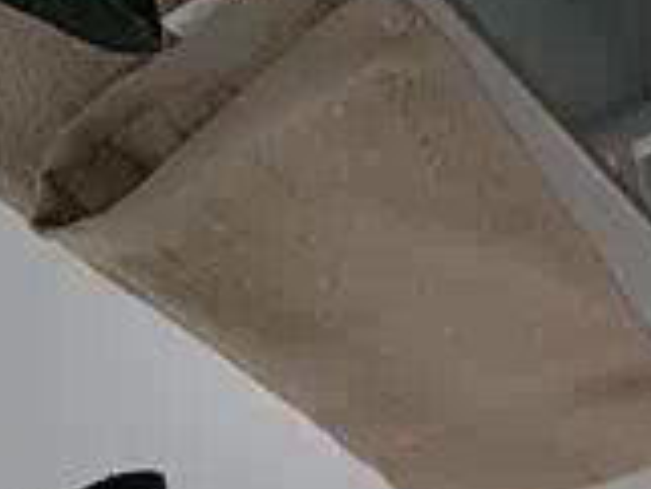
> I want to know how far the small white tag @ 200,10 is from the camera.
I'd estimate 30.5cm.
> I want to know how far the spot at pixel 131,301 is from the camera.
I'd estimate 42.9cm.
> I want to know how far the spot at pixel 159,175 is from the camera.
I'd estimate 34.3cm.
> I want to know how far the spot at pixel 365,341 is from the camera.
I'd estimate 40.0cm.
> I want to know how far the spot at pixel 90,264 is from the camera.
I'd estimate 37.8cm.
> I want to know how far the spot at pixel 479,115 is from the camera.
I'd estimate 31.1cm.
